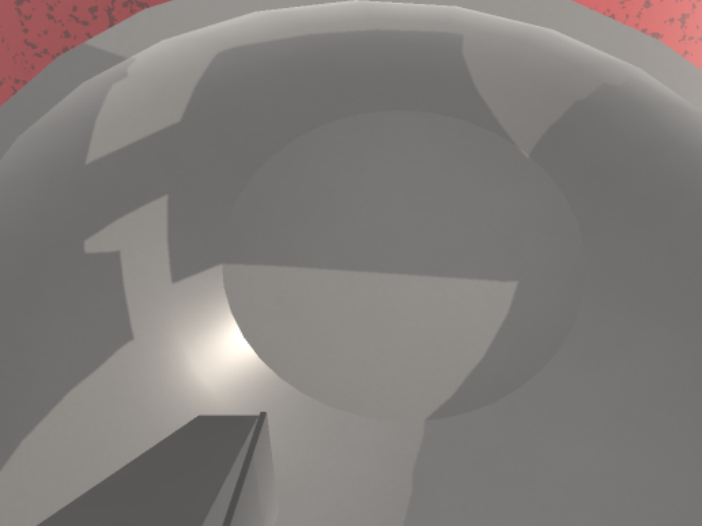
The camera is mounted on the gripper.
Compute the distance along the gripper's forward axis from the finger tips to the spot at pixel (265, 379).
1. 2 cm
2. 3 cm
2
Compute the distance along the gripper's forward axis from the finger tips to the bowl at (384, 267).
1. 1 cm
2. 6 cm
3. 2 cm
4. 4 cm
4
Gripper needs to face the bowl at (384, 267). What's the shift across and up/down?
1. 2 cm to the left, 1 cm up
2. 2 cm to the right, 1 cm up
1
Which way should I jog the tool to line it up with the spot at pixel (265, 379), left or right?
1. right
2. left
2
